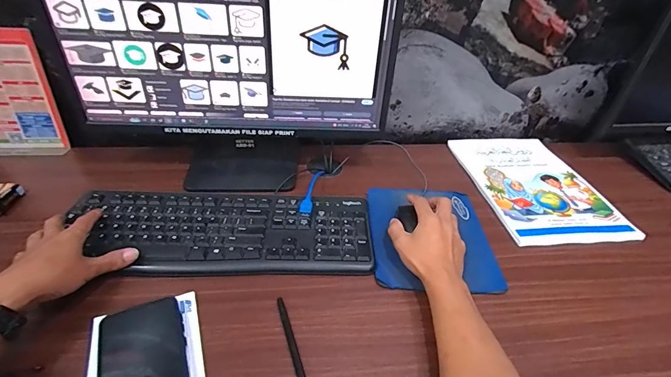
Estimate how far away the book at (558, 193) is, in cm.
66.1
